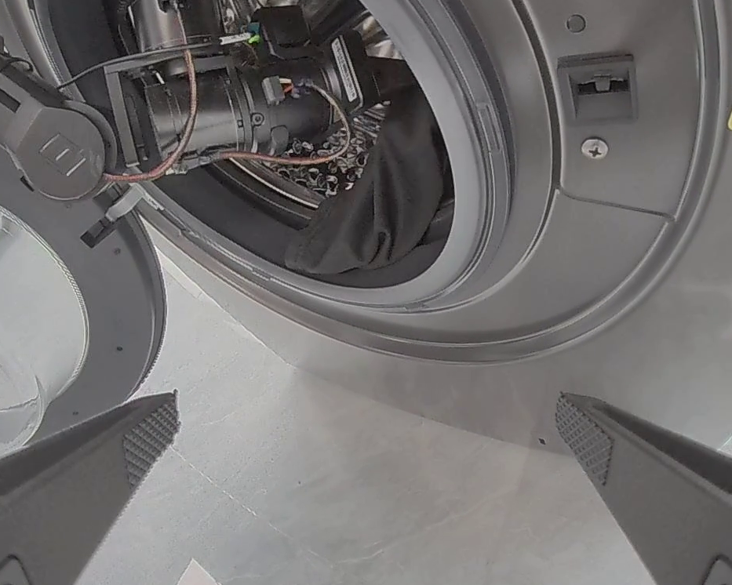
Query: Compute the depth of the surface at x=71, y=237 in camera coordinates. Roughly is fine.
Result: roughly 13in
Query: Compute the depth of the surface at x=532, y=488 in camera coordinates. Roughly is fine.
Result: roughly 18in
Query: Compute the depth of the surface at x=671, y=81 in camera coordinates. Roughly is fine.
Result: roughly 3in
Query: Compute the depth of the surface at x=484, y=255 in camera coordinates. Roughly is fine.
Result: roughly 7in
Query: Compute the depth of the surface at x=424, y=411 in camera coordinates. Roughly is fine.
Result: roughly 21in
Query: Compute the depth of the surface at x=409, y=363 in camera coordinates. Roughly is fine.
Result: roughly 15in
